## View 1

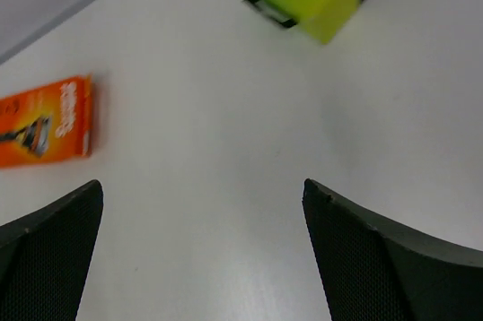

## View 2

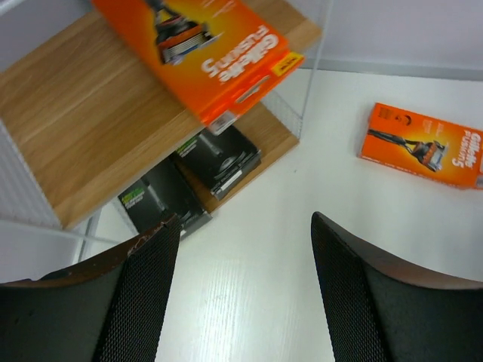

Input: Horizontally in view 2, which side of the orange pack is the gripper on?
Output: left
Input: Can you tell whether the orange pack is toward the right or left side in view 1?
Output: left
